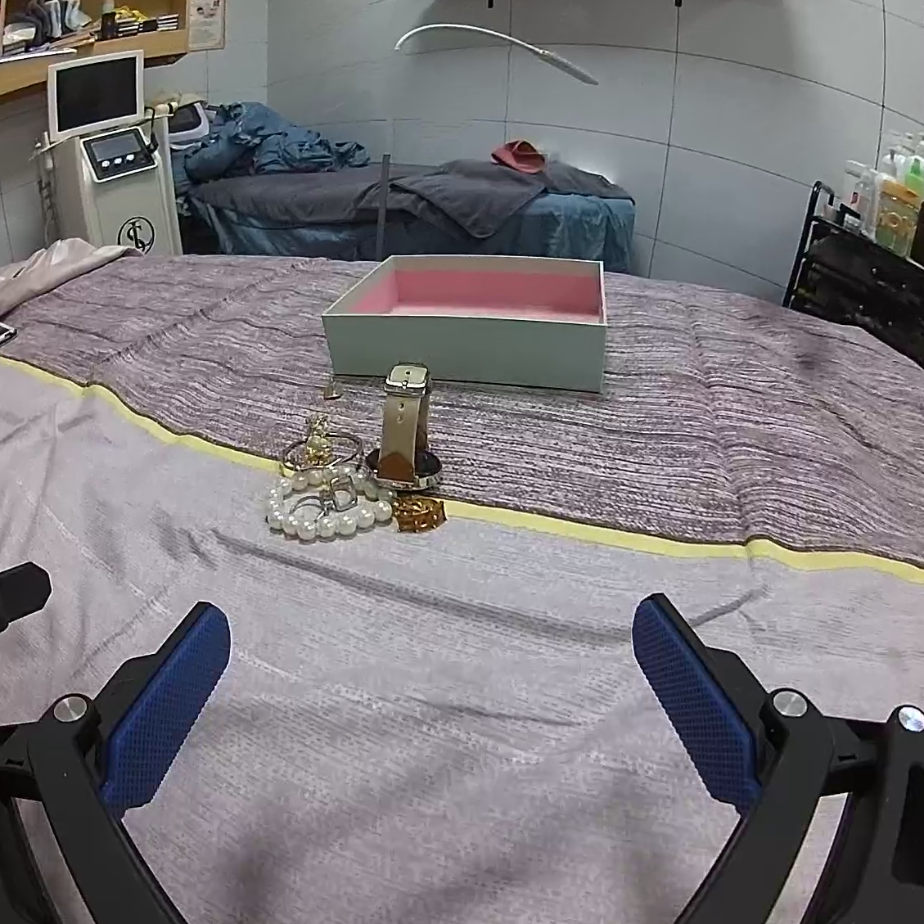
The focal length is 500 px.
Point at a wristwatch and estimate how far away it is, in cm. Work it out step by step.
Pixel: (404, 462)
Opposite edges: (392, 369), (407, 489)
Size in the image = √((407 - 392)² + (489 - 369)²) = 121 px
Physical size ≈ 5.7 cm
Distance from the camera = focal length · physical size / size in the image = 500 · 5.7 / 121 = 23.6 cm
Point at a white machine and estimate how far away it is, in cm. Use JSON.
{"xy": [105, 148], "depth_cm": 106.1}
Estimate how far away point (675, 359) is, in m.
0.340
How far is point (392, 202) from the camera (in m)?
0.941
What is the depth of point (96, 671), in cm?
15.9
